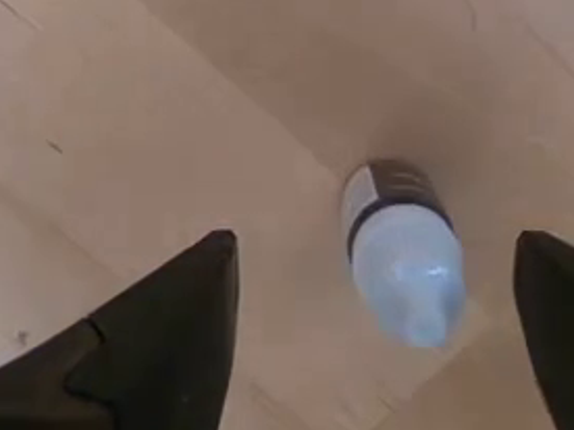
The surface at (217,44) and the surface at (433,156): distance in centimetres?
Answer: around 4.7 cm
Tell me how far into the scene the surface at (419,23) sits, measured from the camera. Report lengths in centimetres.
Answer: around 12.3 cm
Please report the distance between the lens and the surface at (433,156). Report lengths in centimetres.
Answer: around 13.2 cm
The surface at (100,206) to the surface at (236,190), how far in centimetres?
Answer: around 2.8 cm
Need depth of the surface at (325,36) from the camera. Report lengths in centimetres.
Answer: around 12.5 cm
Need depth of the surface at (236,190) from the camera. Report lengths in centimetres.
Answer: around 13.6 cm
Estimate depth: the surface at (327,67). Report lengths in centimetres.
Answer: around 12.7 cm
